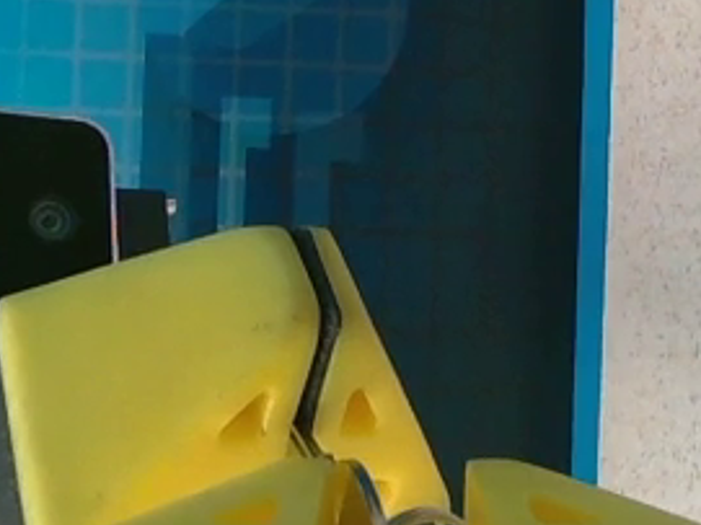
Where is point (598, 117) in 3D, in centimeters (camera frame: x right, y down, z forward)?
(16.7, -9.7, 67.0)

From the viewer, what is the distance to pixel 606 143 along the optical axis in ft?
2.16

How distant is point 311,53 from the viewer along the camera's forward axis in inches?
26.77

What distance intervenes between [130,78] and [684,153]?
36.0cm

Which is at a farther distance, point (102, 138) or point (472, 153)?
point (472, 153)

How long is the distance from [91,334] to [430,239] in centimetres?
59.9

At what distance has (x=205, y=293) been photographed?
0.357 feet

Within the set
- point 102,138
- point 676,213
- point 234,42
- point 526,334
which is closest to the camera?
point 102,138

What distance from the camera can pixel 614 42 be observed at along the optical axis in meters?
0.61

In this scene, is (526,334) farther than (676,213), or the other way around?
(526,334)

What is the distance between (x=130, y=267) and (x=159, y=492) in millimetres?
25

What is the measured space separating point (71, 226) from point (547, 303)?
21.99 inches

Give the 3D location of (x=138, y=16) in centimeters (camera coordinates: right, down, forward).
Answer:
(-14.1, -16.4, 66.5)

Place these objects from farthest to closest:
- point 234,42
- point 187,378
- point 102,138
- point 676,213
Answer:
point 234,42, point 676,213, point 102,138, point 187,378

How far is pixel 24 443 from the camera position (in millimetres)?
107

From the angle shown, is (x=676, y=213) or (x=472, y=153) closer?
(x=676, y=213)

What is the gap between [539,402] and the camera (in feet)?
2.37

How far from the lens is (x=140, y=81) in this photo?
0.67 meters

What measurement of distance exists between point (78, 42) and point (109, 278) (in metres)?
0.59

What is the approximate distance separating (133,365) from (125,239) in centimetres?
9.7

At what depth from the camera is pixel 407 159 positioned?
2.281 ft

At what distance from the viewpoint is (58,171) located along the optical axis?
19.4 centimetres

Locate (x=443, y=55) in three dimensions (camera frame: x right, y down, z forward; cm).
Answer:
(6.5, -14.4, 69.0)
